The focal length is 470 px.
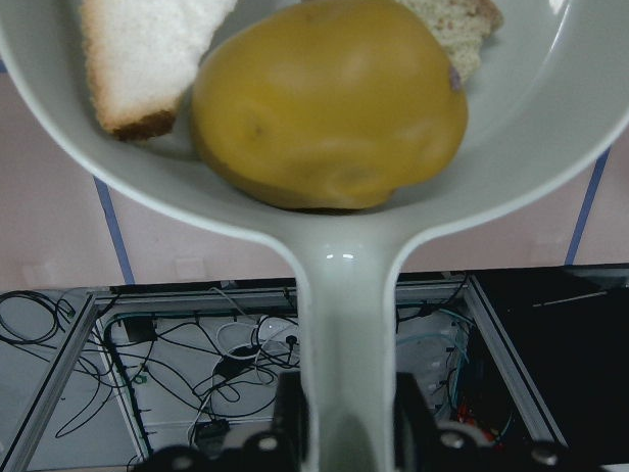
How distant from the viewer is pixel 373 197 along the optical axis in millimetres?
151

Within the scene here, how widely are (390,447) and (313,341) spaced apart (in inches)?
1.44

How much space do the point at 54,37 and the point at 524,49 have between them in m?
0.168

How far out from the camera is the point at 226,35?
0.180 metres

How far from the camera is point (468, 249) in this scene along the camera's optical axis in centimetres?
49.5

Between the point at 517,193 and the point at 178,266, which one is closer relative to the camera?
the point at 517,193

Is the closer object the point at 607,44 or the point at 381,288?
the point at 381,288

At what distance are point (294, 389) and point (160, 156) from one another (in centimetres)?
9.0

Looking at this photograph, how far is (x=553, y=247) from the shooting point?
19.67 inches

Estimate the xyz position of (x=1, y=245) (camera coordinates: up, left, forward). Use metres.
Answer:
(-0.010, 0.308, 0.465)

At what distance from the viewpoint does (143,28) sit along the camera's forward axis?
0.158m

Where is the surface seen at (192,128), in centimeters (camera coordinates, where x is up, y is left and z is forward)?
(3.6, 4.0, 15.7)

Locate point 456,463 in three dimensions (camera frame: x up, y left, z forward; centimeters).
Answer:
(-5.0, -3.1, 10.5)

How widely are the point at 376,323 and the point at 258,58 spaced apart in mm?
83

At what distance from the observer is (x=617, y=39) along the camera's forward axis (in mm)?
155

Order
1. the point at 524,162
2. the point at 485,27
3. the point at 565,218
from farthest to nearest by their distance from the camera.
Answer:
the point at 565,218, the point at 485,27, the point at 524,162

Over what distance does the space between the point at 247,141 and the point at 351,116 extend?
0.032 meters

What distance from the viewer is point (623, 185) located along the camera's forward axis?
46.3 cm

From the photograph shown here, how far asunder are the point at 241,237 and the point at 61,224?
1.267 feet

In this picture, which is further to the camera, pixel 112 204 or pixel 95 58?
pixel 112 204

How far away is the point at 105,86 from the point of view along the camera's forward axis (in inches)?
6.15

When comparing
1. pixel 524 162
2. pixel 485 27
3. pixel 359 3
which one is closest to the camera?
pixel 359 3

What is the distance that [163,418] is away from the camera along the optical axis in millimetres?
1698
